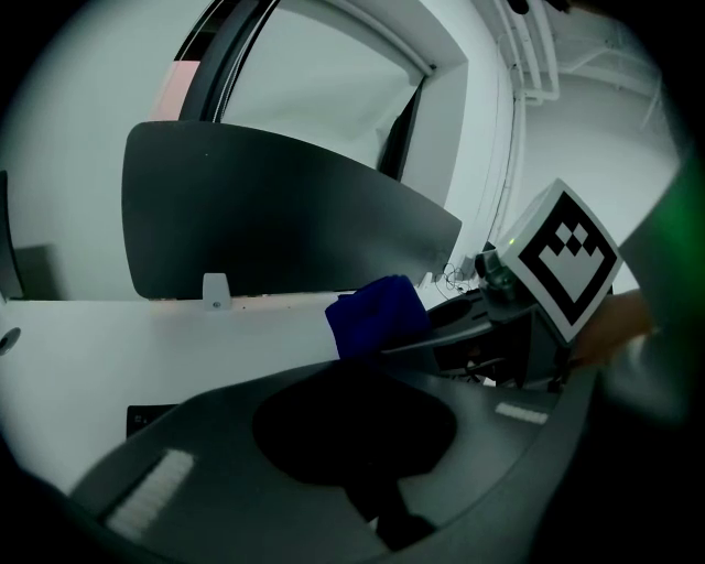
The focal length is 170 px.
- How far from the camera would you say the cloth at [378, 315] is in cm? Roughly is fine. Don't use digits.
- Thirteen centimetres.
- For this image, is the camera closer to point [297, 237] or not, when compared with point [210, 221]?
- No.
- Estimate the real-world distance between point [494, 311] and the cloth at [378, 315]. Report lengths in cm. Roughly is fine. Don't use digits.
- Eight centimetres.
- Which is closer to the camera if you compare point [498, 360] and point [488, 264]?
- Point [498, 360].
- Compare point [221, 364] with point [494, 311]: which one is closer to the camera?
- Point [494, 311].
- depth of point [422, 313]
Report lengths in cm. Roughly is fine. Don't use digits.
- Fourteen centimetres.
